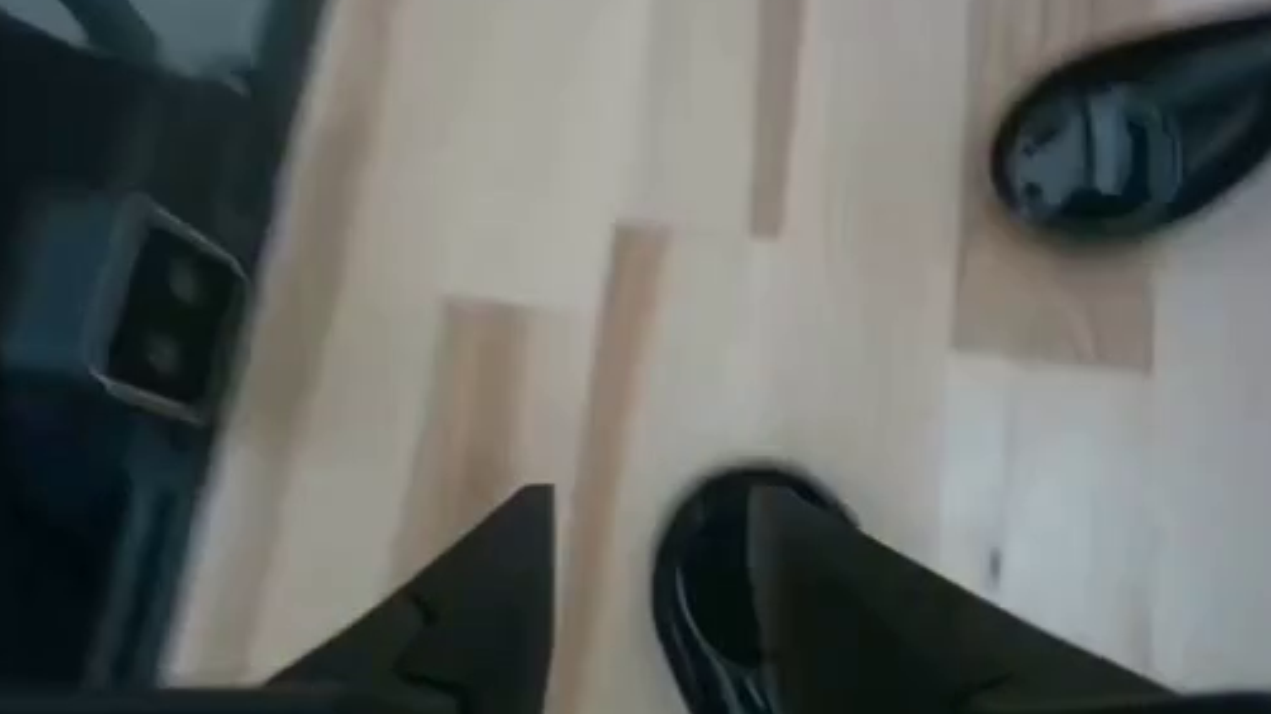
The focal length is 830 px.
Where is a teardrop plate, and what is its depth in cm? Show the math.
Position in the image: (1170, 117)
Edges: (1172, 27), (1218, 196)
Size in pixels = √((1218 - 1172)² + (196 - 27)²) = 175 px
Physical size ≈ 4.3 cm
Distance = focal length × physical size / size in pixels = 830 × 4.3 / 175 = 20.4 cm
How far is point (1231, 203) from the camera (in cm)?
20.4
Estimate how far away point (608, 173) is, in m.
0.231
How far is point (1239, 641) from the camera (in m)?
0.181
